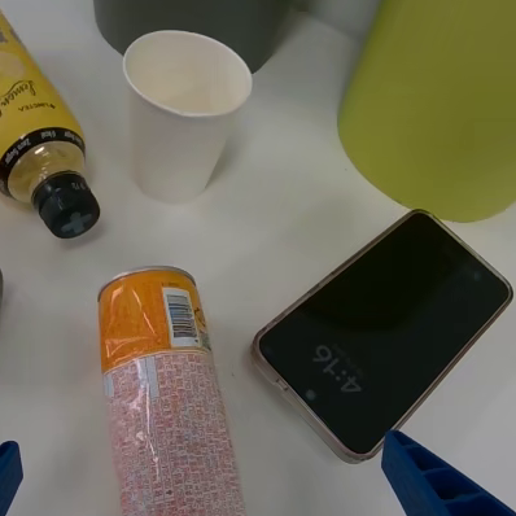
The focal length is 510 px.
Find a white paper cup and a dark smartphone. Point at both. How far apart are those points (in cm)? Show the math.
White paper cup: at (188, 134), depth: about 27.5 cm
Dark smartphone: at (357, 355), depth: about 25.8 cm
Offset across the image: about 14.6 cm
Depth offset = 27.5 - 25.8 = 1.7 cm
Total distance = sqrt(offset across the image^2 + depth offset^2) = sqrt(14.6^2 + 1.7^2) = 14.7 cm
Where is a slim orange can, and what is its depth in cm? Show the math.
Pixel: (173, 455)
Edge pixels: (110, 428), (224, 407)
Apparent size = sqrt((224 - 110)^2 + (428 - 407)^2) = 116 px
Physical size: about 5.0 cm
Distance from the camera = focal length * physical size / apparent size = 510 * 5.0 / 116 = 22.0 cm
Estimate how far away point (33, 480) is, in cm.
23.8
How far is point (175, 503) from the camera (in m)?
0.195
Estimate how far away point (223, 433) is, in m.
0.220
